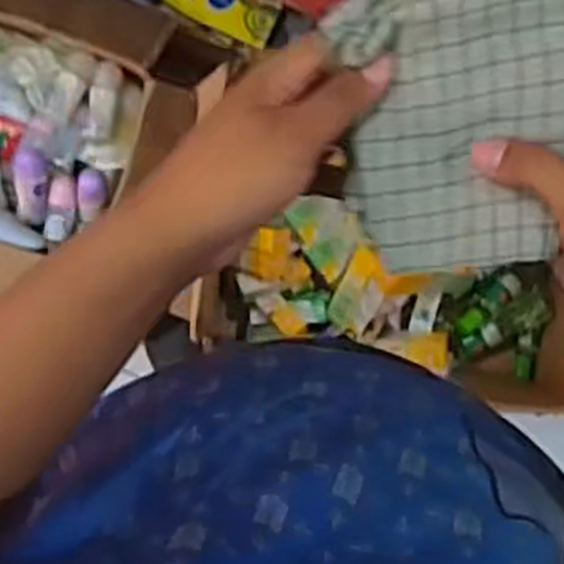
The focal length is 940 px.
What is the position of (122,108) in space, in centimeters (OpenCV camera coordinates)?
(-20.9, -22.6, 122.6)

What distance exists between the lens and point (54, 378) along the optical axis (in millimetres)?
440

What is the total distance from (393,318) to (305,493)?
2.292 ft

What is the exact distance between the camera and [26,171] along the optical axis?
3.934 ft

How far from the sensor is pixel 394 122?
452 mm

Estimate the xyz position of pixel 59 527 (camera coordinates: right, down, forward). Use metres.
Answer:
(-0.101, 0.111, 0.424)

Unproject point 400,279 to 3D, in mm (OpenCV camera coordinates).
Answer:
(127, -2, 1006)

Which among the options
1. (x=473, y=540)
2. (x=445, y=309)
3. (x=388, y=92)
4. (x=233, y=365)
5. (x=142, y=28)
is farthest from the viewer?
(x=142, y=28)

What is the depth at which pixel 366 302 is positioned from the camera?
3.375 feet

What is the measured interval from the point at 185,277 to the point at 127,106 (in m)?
0.814

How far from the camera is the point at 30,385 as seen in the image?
0.434m

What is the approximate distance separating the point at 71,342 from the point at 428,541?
0.184 m

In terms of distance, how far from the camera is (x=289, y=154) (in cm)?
43.5

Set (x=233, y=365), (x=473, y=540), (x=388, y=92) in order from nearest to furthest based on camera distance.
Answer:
(x=473, y=540) → (x=388, y=92) → (x=233, y=365)

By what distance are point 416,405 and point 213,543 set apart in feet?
0.551

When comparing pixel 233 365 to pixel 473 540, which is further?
pixel 233 365

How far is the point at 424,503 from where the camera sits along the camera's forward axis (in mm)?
425

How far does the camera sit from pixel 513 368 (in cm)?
112.0

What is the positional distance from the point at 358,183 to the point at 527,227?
0.279 feet

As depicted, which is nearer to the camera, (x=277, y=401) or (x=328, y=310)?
(x=277, y=401)

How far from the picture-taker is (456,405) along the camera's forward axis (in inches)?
19.94

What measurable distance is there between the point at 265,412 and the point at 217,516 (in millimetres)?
107

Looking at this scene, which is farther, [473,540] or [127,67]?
[127,67]
